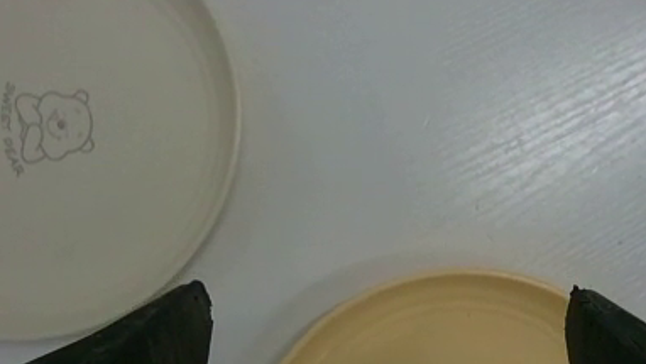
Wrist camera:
<question>Left or right of the claw is the plate located at (56, 104)?
A: left
B: right</question>
<answer>A</answer>
<question>Estimate how much forward motion is left before the fingertips draw level with the plate located at (56, 104).
A: 23.8 cm
B: 11.4 cm
C: 16.5 cm
D: 7.9 cm</question>
<answer>C</answer>
